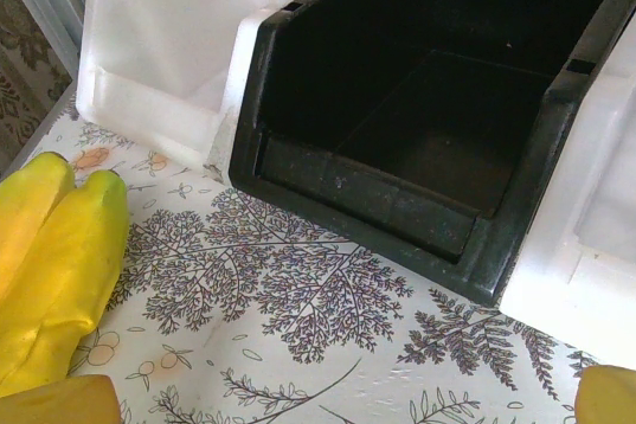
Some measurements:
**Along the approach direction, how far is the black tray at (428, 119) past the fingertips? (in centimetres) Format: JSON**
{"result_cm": 18.5}

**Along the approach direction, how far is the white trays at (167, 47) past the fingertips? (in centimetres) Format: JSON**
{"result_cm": 22.6}

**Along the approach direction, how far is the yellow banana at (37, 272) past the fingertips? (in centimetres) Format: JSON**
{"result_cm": 7.7}

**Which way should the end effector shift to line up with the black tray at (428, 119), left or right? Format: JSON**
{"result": "right"}

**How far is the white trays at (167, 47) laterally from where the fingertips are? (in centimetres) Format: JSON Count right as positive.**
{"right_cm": -10.5}

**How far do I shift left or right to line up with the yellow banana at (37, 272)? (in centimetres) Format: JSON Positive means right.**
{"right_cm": -11.5}

